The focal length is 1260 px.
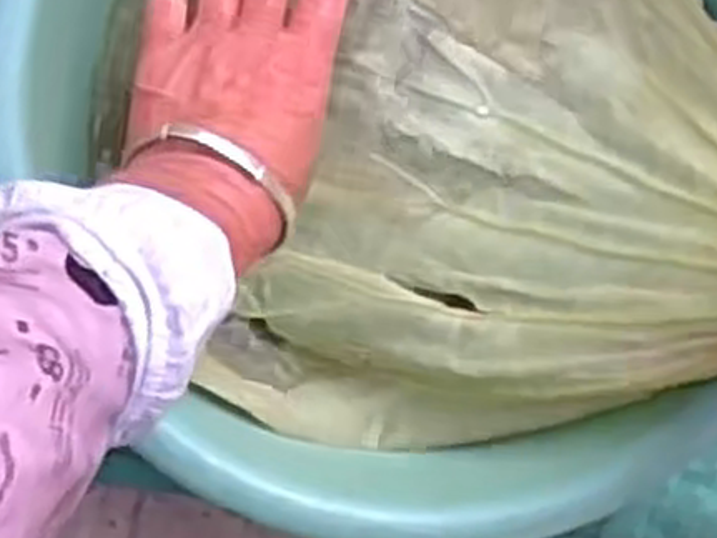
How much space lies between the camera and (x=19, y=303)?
334 mm

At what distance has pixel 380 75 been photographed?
56.0 centimetres

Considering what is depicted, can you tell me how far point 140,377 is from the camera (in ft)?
1.260

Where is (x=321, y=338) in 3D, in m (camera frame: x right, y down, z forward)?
(-0.016, 0.031, 0.553)

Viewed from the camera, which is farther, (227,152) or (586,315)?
(586,315)

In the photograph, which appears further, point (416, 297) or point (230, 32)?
point (416, 297)

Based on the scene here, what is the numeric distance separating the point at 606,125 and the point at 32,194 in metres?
0.270

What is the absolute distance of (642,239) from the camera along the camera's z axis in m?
0.525

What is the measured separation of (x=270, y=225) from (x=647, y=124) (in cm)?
18.5

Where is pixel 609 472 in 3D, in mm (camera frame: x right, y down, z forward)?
(100, 81, 502)

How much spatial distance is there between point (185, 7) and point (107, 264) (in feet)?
0.505

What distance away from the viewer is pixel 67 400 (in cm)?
33.1

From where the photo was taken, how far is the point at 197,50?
1.574 ft

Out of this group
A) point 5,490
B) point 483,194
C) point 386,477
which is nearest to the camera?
point 5,490

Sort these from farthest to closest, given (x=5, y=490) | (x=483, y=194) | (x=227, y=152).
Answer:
(x=483, y=194) → (x=227, y=152) → (x=5, y=490)

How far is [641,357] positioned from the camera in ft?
1.668

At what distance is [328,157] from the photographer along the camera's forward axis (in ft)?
1.842

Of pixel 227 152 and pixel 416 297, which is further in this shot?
pixel 416 297

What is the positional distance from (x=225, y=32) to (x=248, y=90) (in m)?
0.029

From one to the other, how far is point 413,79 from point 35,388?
0.949 feet

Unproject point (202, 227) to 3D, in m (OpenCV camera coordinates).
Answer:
(-0.049, -0.013, 0.394)

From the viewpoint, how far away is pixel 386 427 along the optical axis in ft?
1.832

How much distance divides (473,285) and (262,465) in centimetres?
12.5
